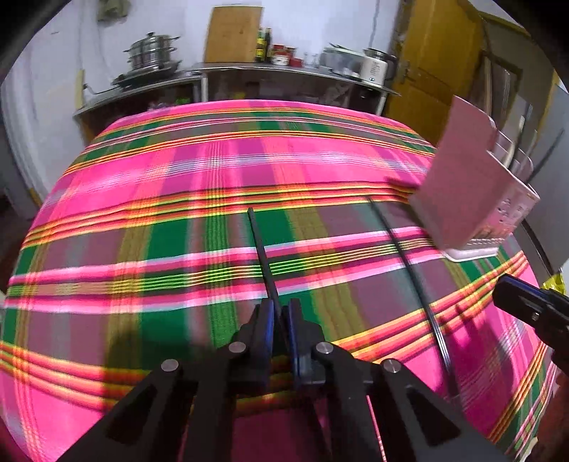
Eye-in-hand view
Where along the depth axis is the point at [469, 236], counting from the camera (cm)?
15.0 centimeters or so.
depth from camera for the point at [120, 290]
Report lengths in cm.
About 11.8 centimeters.
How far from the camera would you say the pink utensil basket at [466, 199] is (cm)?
About 14.2 centimeters.
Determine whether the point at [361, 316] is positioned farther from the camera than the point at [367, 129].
Nope.
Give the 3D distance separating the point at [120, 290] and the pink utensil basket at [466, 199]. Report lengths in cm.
That's roughly 28.8 centimeters.
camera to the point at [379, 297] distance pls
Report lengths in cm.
I'd estimate 14.1 centimeters.
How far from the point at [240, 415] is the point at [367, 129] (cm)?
About 46.2 centimeters.
